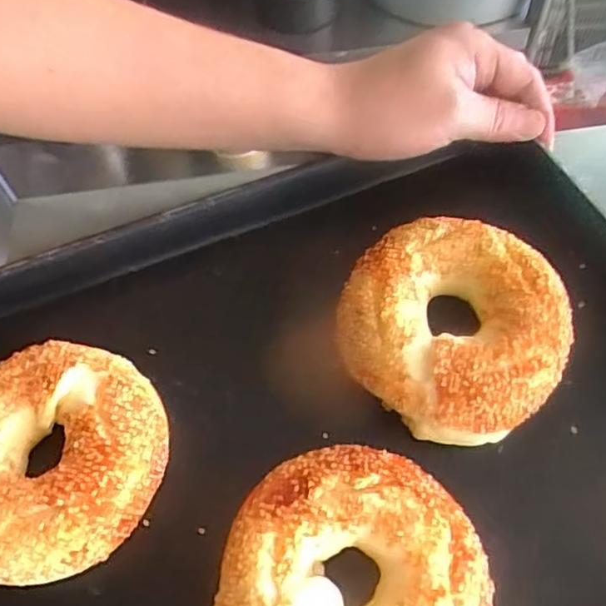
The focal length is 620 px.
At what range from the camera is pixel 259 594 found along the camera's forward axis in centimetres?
24.1

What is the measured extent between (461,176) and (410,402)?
157 millimetres

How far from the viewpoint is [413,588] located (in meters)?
0.242

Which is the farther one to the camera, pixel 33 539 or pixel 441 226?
pixel 441 226

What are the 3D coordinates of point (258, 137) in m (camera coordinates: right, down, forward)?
(-0.025, -0.094, 0.351)

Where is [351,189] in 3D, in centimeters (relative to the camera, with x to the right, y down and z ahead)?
(3.0, -7.0, 38.4)

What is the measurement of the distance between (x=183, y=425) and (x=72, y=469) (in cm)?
6.1

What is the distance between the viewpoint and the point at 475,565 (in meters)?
0.250

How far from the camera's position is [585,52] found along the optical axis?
53.14 inches

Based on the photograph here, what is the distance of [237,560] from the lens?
25.2 cm

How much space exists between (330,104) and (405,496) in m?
0.201

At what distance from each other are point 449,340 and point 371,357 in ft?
0.123

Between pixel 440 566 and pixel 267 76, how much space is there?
0.799 ft

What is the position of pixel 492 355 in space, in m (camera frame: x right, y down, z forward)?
(0.088, 0.024, 0.285)

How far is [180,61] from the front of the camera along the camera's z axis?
0.311 metres

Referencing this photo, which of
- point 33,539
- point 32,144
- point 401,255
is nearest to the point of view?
point 33,539

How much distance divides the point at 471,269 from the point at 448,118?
0.082 m

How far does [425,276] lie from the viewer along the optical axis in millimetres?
318

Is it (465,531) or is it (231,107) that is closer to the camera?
(465,531)

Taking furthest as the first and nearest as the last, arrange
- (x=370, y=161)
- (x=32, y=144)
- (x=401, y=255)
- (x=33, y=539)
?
(x=32, y=144) → (x=370, y=161) → (x=401, y=255) → (x=33, y=539)

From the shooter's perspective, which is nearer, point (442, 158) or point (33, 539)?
point (33, 539)

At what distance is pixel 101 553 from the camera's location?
0.875 ft

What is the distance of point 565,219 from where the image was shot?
351mm
